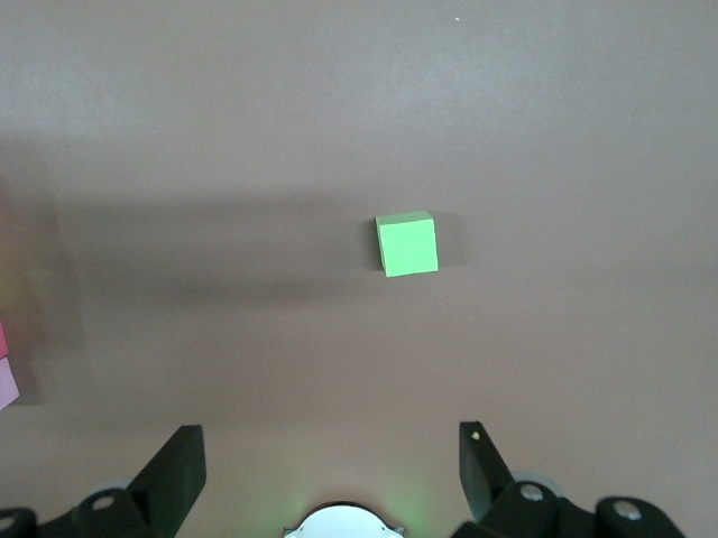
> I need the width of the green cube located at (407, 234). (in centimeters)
6.0 cm
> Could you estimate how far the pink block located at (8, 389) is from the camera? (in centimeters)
58.5 cm
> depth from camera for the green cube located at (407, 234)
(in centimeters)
47.5 cm
